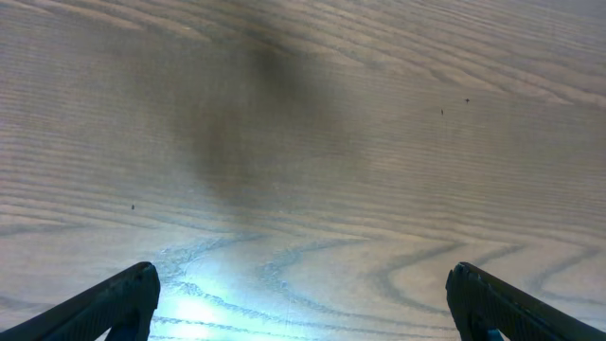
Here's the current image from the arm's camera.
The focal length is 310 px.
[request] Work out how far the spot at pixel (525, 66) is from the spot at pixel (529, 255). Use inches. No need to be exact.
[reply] Roughly 9in.
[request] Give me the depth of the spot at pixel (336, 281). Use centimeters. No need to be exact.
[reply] Roughly 30cm.
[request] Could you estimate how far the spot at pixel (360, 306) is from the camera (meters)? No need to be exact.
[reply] Roughly 0.30m.
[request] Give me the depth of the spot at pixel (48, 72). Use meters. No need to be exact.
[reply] Roughly 0.26m.
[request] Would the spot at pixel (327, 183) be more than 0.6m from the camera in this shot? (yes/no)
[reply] No.
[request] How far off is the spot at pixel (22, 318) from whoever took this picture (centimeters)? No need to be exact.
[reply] Roughly 24cm.
